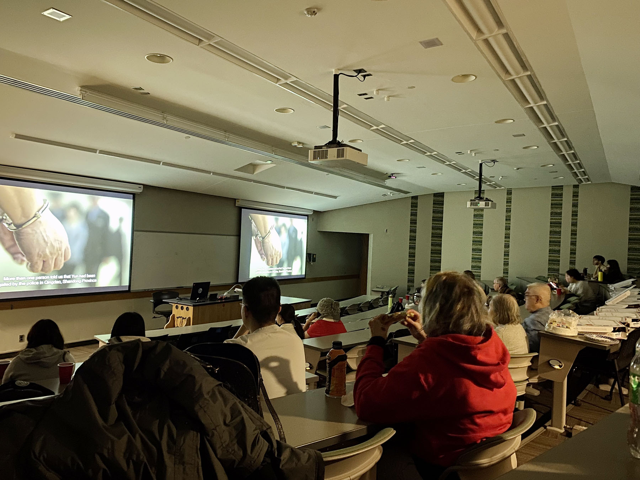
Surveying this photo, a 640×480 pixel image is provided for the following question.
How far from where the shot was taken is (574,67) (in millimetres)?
4176

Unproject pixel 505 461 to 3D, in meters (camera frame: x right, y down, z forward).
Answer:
(0.76, 0.91, 1.91)

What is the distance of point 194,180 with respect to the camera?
30.3 feet

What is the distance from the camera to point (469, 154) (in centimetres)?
810

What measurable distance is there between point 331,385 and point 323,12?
253cm

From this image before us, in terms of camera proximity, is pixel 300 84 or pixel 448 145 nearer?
pixel 300 84

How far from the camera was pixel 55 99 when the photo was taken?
5.21 metres

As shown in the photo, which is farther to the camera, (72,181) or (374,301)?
(374,301)

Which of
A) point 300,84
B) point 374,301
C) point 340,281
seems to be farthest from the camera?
point 340,281

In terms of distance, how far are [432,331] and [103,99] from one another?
4.53m

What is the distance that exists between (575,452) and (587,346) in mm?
3303

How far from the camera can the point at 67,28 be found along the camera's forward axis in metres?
3.54

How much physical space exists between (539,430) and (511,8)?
3.64 metres

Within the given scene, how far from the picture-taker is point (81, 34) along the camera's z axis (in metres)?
3.66

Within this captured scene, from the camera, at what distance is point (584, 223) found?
37.3 feet

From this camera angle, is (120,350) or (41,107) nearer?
(120,350)

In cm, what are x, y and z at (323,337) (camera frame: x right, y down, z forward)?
(4, 94, 445)

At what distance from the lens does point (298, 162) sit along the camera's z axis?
858 cm

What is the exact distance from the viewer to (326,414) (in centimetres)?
208

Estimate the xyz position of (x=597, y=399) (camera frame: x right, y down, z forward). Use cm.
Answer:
(324, 186, 540)

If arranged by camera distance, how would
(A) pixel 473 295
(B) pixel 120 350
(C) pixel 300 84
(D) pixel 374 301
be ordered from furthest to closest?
(D) pixel 374 301
(C) pixel 300 84
(A) pixel 473 295
(B) pixel 120 350

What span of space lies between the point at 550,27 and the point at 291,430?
3375mm

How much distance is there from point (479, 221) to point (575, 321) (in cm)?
896
